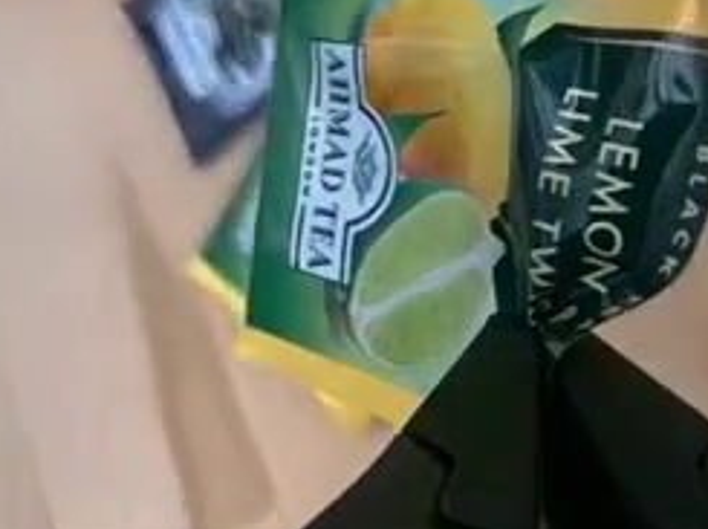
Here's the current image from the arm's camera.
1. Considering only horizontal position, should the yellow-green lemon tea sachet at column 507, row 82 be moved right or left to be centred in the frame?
left
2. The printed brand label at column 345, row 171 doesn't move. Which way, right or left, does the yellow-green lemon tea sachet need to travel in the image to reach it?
left
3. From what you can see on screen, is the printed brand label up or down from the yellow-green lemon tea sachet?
down
